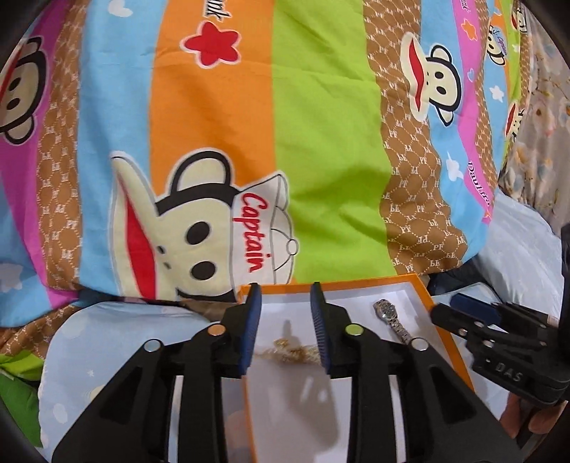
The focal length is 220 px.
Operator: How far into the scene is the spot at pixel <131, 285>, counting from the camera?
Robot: Roughly 7.7 inches.
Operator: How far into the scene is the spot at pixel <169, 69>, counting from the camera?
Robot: Roughly 5.9 inches.
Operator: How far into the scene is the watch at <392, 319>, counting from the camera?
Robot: Roughly 8.0 inches.
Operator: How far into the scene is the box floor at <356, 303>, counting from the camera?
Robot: Roughly 8.5 inches.
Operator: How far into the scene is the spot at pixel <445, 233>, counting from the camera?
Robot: Roughly 10.3 inches.
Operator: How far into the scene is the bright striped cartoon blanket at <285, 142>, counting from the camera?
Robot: Roughly 8.6 inches.
